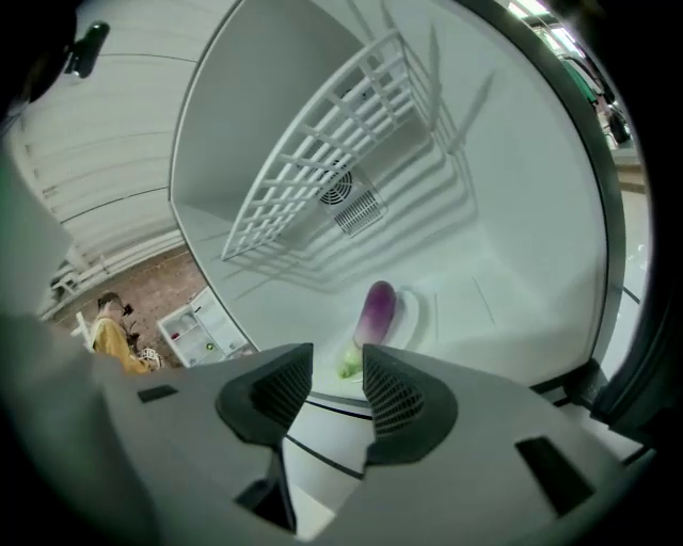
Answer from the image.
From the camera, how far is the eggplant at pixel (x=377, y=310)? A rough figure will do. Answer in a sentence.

Relative to the camera, the eggplant at pixel (x=377, y=310) sits at a depth of 23 cm.

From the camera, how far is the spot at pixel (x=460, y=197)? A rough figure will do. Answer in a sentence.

Relative to the camera, the spot at pixel (x=460, y=197) sits at a depth of 20 cm.

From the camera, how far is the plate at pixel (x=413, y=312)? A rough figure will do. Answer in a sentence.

Relative to the camera, the plate at pixel (x=413, y=312) sits at a depth of 23 cm.

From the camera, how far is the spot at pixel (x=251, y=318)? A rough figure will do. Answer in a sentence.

Relative to the camera, the spot at pixel (x=251, y=318) sits at a depth of 25 cm.

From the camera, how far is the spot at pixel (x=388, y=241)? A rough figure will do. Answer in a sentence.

Relative to the camera, the spot at pixel (x=388, y=241) sits at a depth of 28 cm.

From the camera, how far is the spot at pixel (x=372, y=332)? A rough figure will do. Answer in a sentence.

Relative to the camera, the spot at pixel (x=372, y=332) sits at a depth of 20 cm.

